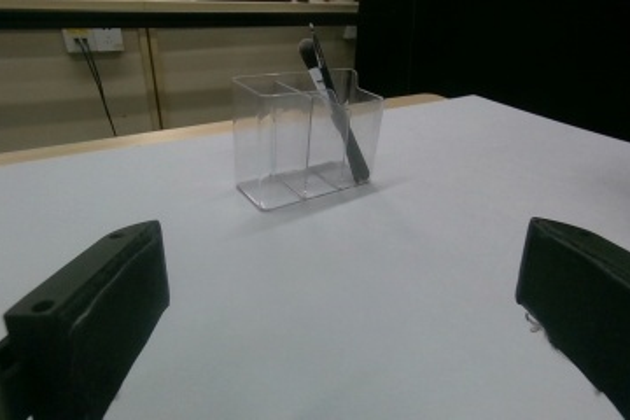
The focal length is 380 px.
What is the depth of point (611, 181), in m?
0.421
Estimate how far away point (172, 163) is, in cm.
39.4
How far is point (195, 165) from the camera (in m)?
0.395
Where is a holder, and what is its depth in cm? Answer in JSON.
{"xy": [305, 135], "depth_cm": 31.0}
